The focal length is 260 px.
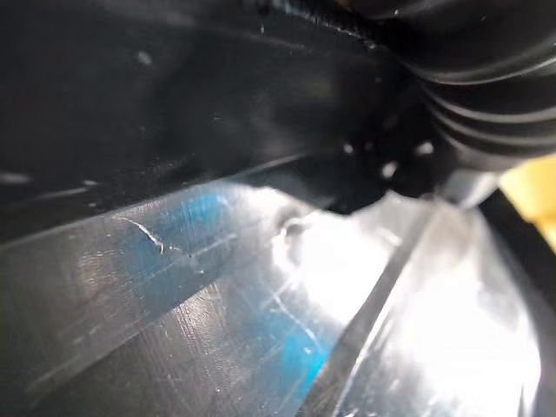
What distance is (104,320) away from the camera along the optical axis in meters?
0.058

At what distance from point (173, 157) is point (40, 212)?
0.031 meters

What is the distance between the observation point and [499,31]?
0.037 metres

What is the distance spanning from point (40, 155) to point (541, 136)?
0.095 m

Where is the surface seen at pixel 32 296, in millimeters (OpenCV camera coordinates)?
(-53, 17, 53)

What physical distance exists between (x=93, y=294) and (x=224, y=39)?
6.0 cm

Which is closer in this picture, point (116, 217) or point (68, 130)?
point (68, 130)

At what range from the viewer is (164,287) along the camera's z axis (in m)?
0.068

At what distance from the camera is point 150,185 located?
0.237ft

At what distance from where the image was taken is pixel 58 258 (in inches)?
2.32

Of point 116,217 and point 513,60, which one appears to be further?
point 116,217

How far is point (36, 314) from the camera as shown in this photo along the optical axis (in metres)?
0.052

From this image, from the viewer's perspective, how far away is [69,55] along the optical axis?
36 millimetres

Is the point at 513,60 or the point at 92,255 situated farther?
the point at 92,255

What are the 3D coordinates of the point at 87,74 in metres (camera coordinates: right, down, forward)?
(-0.031, -0.022, 0.040)

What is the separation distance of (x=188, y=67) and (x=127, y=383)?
2.53 inches

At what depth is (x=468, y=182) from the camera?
0.080 m

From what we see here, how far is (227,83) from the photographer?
0.053 m

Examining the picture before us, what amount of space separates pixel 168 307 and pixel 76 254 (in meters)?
0.025

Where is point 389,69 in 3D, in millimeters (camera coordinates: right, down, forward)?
(28, -40, 72)

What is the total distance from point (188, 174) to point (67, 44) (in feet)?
0.145
